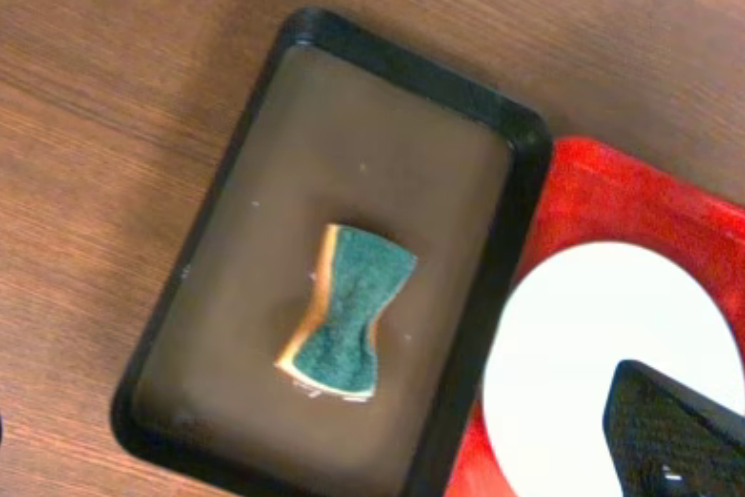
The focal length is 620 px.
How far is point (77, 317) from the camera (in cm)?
35.1
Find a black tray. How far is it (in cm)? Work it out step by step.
Position in the image: (315, 27)
Opposite edges: (196, 217), (488, 349)
Span in pixels = sqrt((488 - 196)^2 + (349 - 217)^2) = 320 px
Actual span: about 18.9 cm
Depth = focal length * actual span / span in pixels = 620 * 18.9 / 320 = 36.6 cm
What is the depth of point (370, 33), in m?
0.382
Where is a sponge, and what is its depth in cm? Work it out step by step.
Position in the image: (366, 265)
Opposite edges: (321, 389), (372, 235)
Span in pixels = sqrt((372 - 321)^2 + (389 - 235)^2) = 162 px
Actual span: about 9.4 cm
Depth = focal length * actual span / span in pixels = 620 * 9.4 / 162 = 36.0 cm
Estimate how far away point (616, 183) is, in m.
0.438
